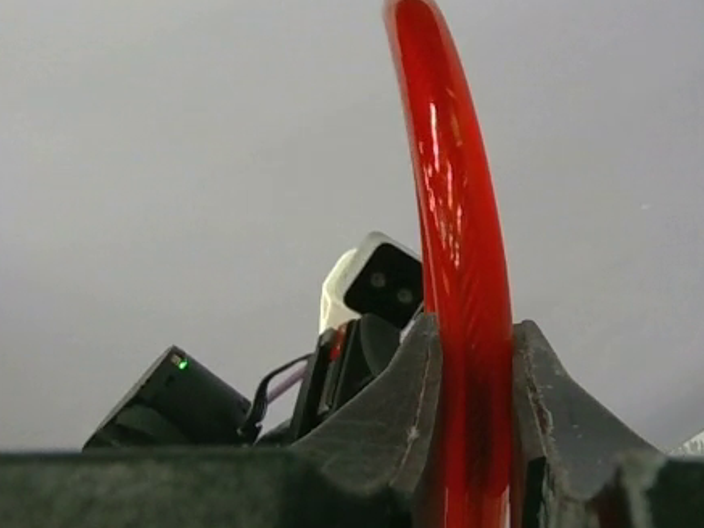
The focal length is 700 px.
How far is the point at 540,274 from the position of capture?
2.537ft

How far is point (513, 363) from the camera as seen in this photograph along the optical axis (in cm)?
11.4

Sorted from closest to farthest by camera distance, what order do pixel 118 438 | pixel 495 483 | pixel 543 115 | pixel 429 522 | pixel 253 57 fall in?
pixel 429 522 → pixel 495 483 → pixel 118 438 → pixel 253 57 → pixel 543 115

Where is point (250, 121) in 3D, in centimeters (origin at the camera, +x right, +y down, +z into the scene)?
(-9.4, -13.8, 69.7)

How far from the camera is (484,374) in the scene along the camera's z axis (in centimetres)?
12.0

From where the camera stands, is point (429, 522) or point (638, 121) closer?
point (429, 522)

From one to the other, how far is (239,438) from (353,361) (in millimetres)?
86

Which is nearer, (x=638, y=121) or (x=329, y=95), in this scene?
(x=329, y=95)

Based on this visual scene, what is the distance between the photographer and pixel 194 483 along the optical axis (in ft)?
0.119

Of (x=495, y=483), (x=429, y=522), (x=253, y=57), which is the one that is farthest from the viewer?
(x=253, y=57)

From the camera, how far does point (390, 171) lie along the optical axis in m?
0.725

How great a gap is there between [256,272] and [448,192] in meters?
0.614

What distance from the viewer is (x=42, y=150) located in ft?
2.230

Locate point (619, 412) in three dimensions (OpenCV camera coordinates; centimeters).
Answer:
(33.2, 18.7, 82.7)

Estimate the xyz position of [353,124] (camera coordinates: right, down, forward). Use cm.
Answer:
(0.4, -14.0, 71.0)

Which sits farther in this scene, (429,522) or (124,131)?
(124,131)

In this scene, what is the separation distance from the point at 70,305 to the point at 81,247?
5.6 centimetres

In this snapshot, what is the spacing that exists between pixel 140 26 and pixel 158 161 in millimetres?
122

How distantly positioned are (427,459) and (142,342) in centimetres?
68.2

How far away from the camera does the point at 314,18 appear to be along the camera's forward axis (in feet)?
2.242

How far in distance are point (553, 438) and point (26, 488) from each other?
0.193 feet

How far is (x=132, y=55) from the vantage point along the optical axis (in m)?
0.672

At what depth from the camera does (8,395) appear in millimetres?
722
